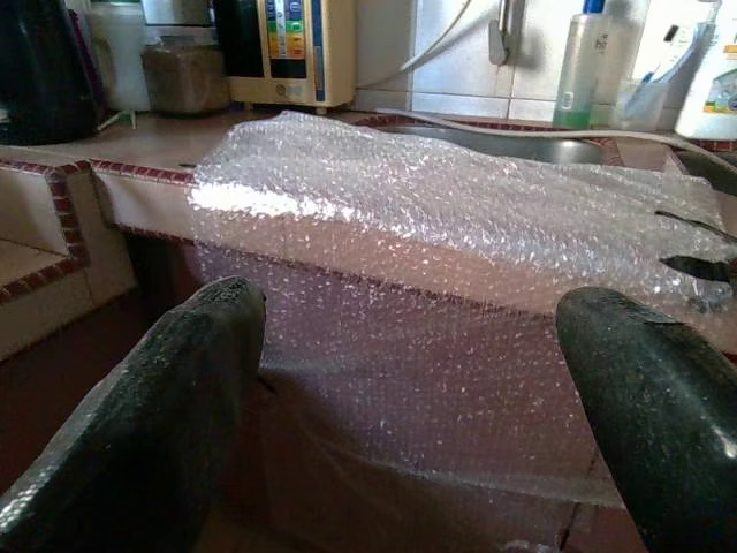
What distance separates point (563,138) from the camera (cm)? approximately 76.0cm
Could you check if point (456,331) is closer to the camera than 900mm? yes
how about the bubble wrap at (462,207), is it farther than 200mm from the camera yes
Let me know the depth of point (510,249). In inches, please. approximately 13.9in
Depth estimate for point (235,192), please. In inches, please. approximately 17.7in
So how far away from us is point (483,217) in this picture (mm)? approximately 373mm
